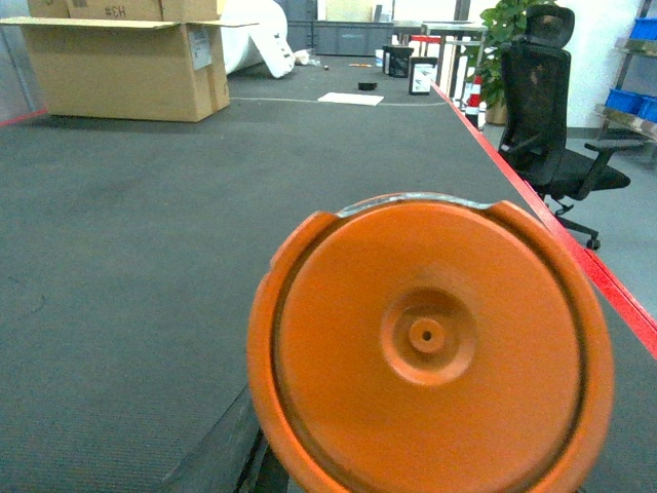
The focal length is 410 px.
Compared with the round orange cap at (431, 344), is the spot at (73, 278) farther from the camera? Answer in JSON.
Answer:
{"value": true}
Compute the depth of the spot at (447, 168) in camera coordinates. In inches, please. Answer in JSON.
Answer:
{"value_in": 35.1}
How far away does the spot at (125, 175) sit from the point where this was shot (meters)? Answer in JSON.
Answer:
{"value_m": 0.812}
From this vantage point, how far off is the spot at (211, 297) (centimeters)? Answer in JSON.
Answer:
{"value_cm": 47.6}
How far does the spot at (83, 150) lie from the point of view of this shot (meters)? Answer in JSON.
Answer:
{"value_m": 0.940}
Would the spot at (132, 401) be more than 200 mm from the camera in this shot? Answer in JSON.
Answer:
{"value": true}
